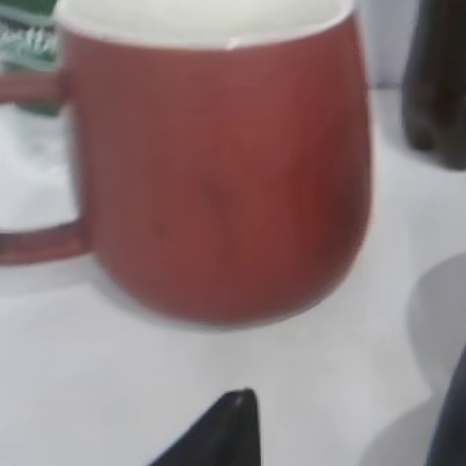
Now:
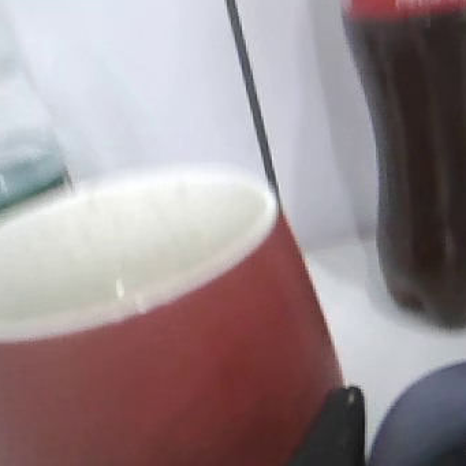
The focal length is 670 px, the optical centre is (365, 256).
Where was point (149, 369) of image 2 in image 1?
[248, 93]
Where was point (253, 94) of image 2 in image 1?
out of view
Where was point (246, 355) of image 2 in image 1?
[315, 108]
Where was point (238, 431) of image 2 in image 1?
[299, 166]
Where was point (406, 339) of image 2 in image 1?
[411, 170]
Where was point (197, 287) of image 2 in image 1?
[293, 38]
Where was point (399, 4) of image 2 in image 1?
out of view
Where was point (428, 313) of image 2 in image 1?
[434, 153]
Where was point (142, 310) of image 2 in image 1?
[252, 44]
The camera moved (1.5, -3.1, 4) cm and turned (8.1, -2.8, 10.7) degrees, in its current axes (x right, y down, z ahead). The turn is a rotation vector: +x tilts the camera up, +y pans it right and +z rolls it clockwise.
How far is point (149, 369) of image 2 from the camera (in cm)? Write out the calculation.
In image 1: (248, 93)
Lens distortion: small
With the camera's turn undone = (248, 93) rotated by (-8.1, 2.8, -10.7) degrees = (265, 212)
Disparity in y = 212 - 369 = -157 px
Pixels from centre = 212 - 256 = -44 px
Depth = (focal length · move down - pixels from centre · move ahead) / disparity = (670 · (-3.1) - (-44) · 4) / (-157) = (-2077 - (-176)) / (-157) = -1901 / (-157) = 12.1 cm
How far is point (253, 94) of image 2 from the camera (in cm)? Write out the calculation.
In image 1: out of view, so can't triangulate
Depth by eye ≈ 30.0 cm
